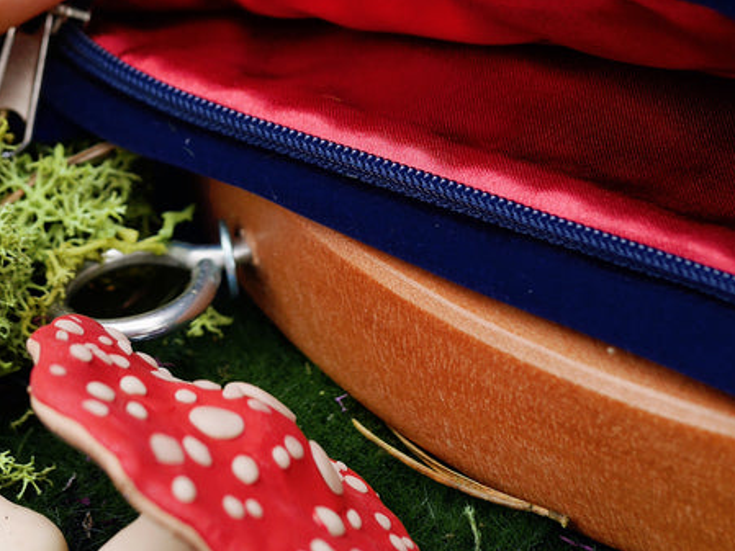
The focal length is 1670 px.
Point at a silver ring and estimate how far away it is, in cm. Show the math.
Location: (166, 306)
Edge pixels: (59, 311), (249, 259)
Apparent size = sqrt((249 - 59)^2 + (311 - 259)^2) = 197 px
Physical size: about 2.8 cm
Depth = focal length * physical size / apparent size = 1670 * 2.8 / 197 = 23.7 cm
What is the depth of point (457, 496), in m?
0.222
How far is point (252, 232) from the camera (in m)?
0.239
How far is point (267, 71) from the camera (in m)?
0.244
